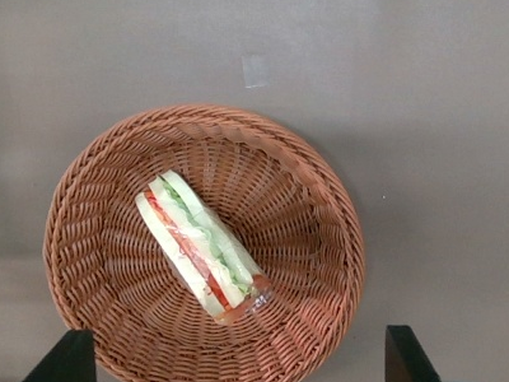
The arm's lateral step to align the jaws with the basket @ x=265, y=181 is 0.6 cm right.
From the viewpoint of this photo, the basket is 48.1 cm away.
